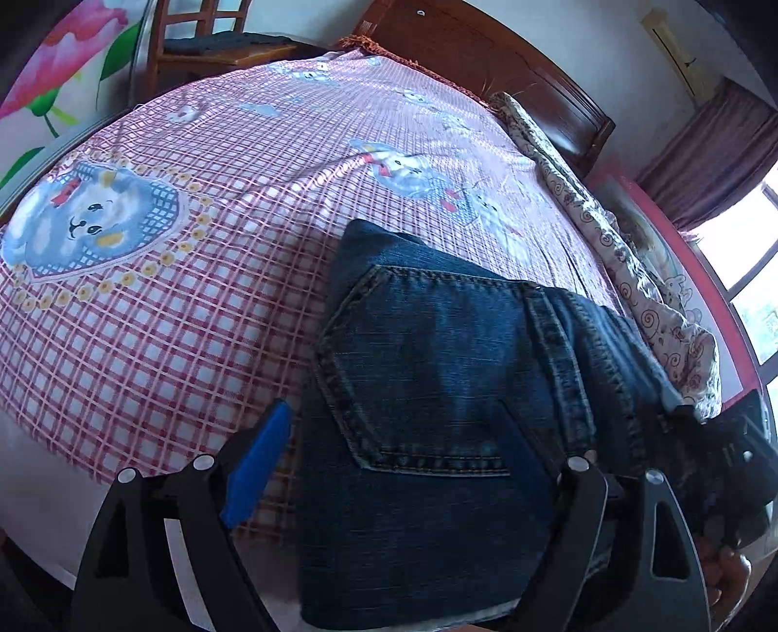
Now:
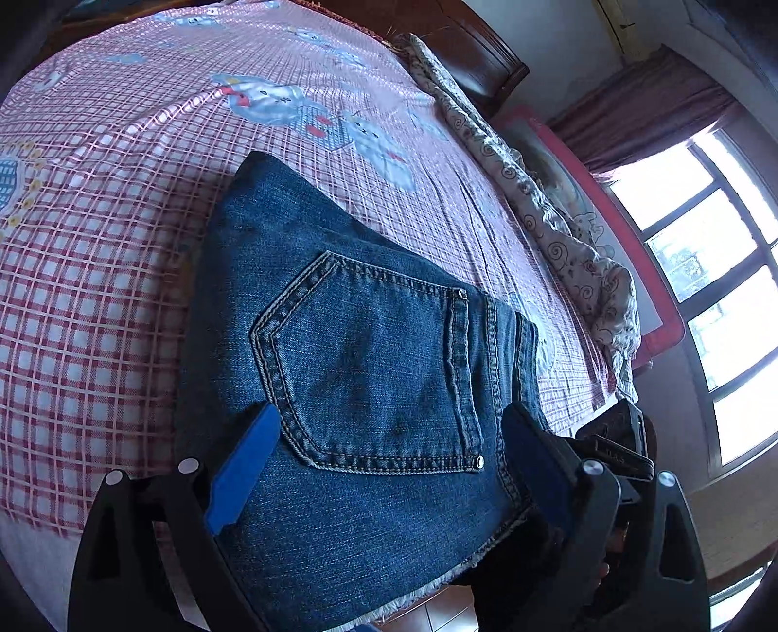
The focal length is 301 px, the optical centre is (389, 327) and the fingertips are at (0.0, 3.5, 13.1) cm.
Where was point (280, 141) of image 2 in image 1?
[423, 215]
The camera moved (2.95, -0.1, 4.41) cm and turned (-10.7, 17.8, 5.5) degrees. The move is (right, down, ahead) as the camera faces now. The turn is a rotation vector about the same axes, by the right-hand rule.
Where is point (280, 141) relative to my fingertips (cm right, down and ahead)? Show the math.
Same point in image 1: (423, 215)
Lens distortion: too large to triangulate
Depth ≈ 20.6 cm
Right of the camera ≈ -9.3 cm
Down from the camera ≈ -15.8 cm
From the fingertips = (right, down, depth) - fingertips = (-9.3, -15.8, 20.6) - (0.0, 3.5, 13.1) = (-9.3, -19.3, 7.5) cm
Between the fingers? no
